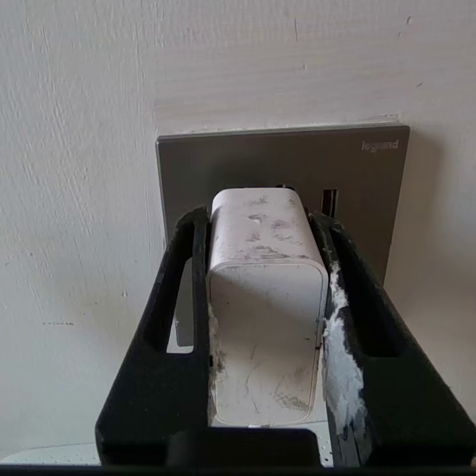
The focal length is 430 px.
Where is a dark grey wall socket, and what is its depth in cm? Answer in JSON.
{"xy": [368, 172], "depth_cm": 15.0}
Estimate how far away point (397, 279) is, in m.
0.178
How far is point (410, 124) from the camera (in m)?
0.149
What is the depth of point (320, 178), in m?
0.149
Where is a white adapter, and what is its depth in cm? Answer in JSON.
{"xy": [266, 318], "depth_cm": 9.9}
